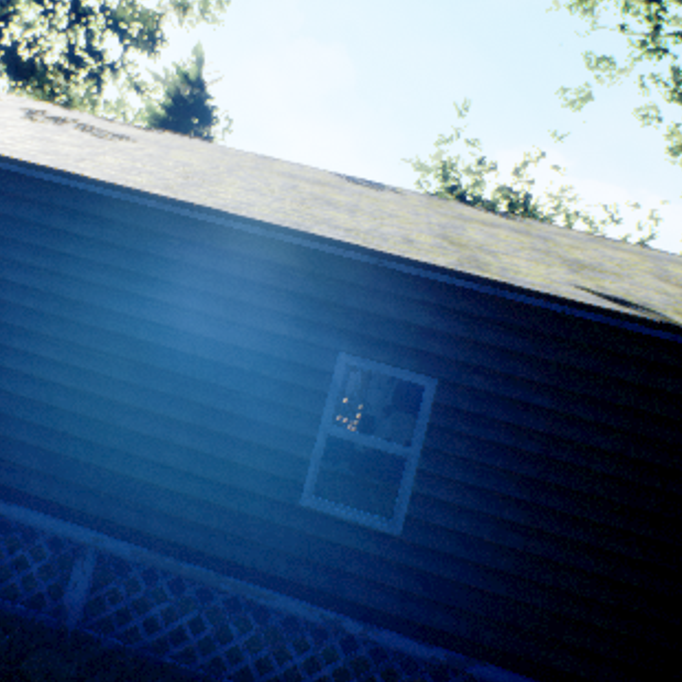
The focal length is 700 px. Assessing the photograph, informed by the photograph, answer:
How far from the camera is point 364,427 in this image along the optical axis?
57.3 feet

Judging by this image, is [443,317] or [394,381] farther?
[394,381]

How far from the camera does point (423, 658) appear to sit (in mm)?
7507

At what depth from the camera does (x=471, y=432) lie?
7.51 m

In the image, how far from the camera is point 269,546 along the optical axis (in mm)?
7434

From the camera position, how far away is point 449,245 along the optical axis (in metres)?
7.50

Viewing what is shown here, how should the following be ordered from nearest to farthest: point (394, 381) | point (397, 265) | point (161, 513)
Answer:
point (397, 265) < point (161, 513) < point (394, 381)

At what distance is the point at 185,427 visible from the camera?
7448 millimetres

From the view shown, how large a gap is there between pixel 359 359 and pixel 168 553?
2803 millimetres

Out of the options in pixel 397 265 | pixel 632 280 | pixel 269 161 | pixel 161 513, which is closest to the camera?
pixel 397 265

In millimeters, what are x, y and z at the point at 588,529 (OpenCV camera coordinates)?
(2338, 1766, 7510)

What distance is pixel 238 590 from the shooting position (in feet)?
24.0

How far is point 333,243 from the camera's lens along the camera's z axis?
6.25 metres

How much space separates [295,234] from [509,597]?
4.11 m

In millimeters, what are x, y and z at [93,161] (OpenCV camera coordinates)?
(-2641, -1910, 7083)

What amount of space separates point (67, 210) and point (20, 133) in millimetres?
1361

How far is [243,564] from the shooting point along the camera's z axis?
7424 mm

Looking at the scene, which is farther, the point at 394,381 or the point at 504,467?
the point at 394,381

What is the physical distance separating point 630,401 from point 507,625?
2487mm

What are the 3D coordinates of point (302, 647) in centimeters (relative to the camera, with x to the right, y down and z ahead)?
(-52, 363, 900)

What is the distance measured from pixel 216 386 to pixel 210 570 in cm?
184

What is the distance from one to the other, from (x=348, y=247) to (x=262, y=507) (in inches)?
115

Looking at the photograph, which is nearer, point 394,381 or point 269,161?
point 269,161
